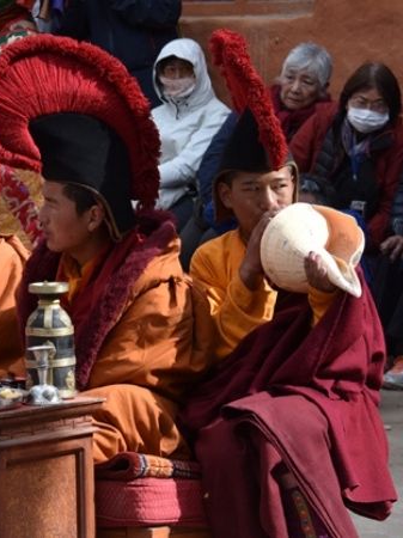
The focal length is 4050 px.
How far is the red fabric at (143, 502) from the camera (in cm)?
1133.6
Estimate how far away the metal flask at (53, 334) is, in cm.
1134.4
